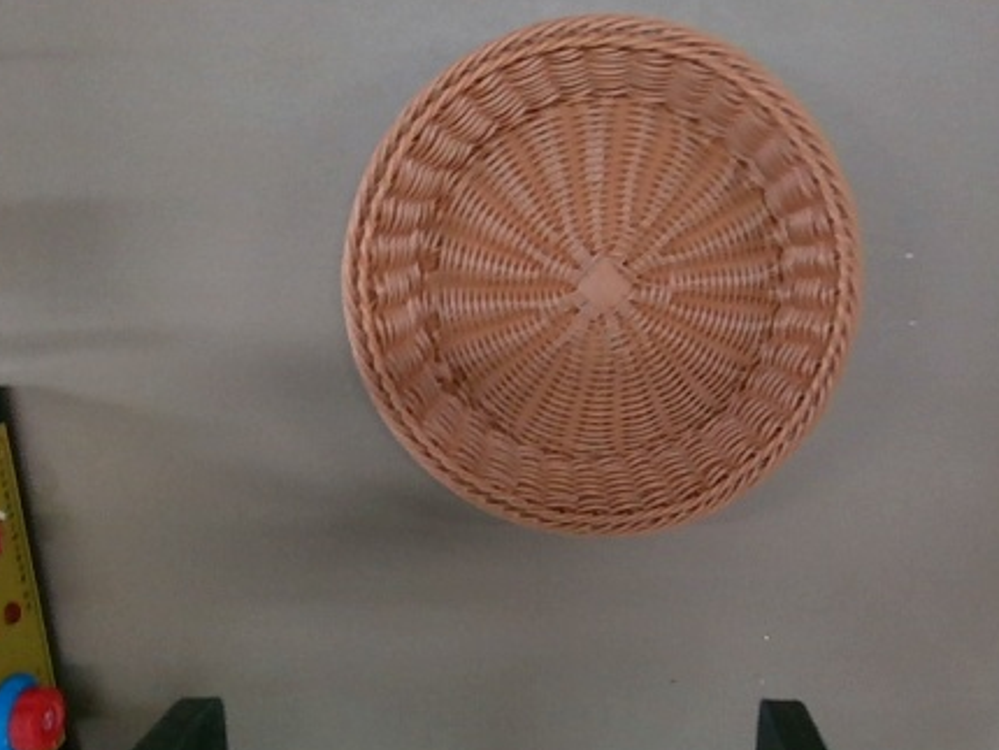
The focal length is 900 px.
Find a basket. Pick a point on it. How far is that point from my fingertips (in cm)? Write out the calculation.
Where the fingertips would meet: pixel (499, 713), depth ≈ 16.3 cm
Basket: pixel (602, 251), depth ≈ 54.4 cm
Forward = object depth − fingertip depth = 54.4 − 16.3 = 38.1 cm
Right of the fingertips ≈ 3.4 cm
Down from the fingertips ≈ -15.7 cm
Straight-line distance = √(forward² + right² + down²) = √(38.1² + 3.4² + (-15.7)²) = 41.3 cm
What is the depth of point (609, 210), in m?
0.538
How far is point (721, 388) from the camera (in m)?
0.566
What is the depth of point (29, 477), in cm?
58.8
